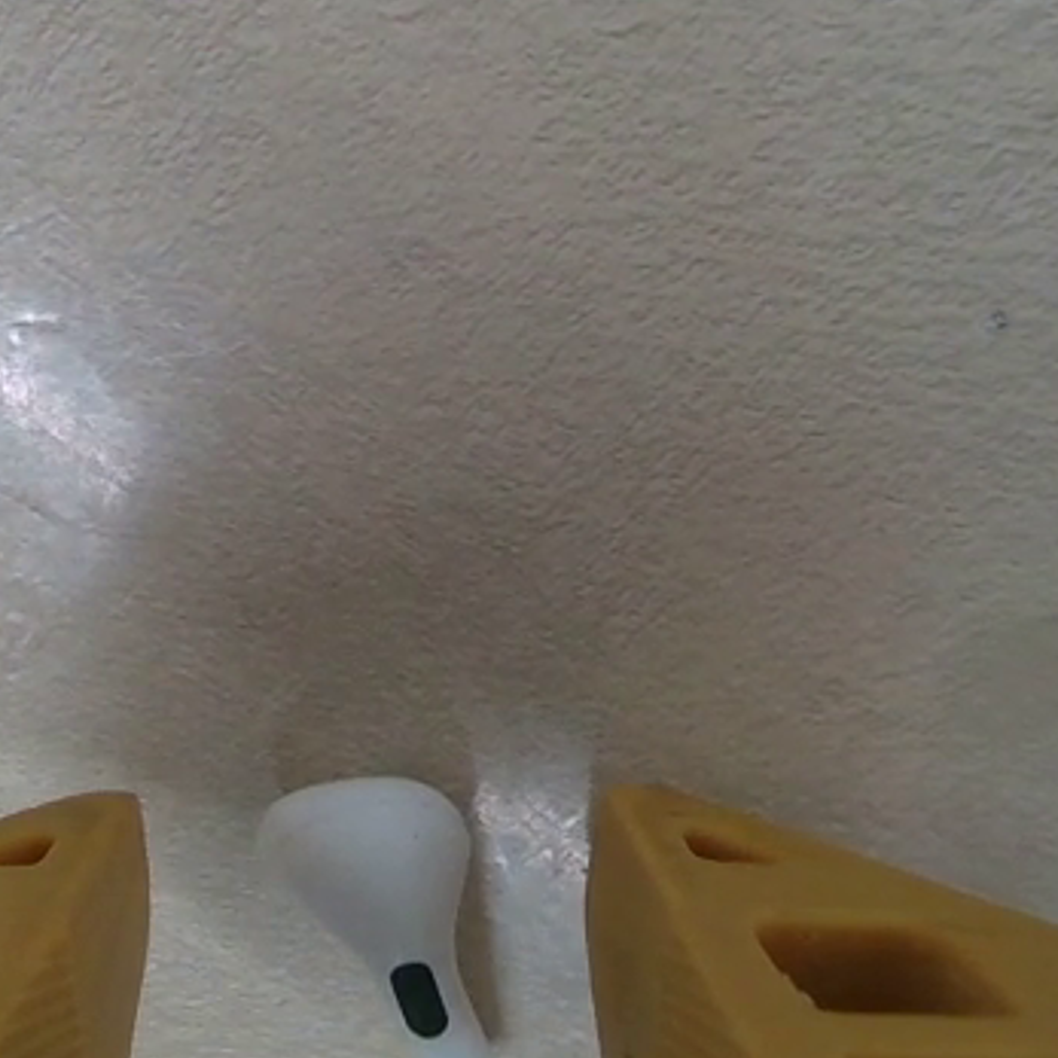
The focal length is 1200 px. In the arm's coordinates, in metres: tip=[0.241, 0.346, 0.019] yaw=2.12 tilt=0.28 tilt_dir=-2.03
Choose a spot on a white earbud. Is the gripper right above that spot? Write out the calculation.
White earbud: at (373, 876)
Where the gripper would land: (370, 843)
Gap right in the picture ≈ 0.000 m
Gap up in the picture ≈ -0.001 m
Picture right, in the arm's axes = (cos(yaw), sin(yaw)) = (cos(2.12), sin(2.12)) = (-0.522, 0.853)
Picture up, in the arm's axes = (-sin(yaw), cos(yaw)) = (-0.853, -0.522)
Move = gap right · picture right + gap up · picture up = 0.000 · (-0.522, 0.853) + (-0.001) · (-0.853, -0.522) = (0.001, 0.001) m
Target = tip + move = (0.241, 0.346) + (0.001, 0.001) = (0.242, 0.347) m
Length of the move = √(0.001² + 0.001²) = 0.001 m
Lined up (within 0.02 m)? 0.001 < 0.02, so yes
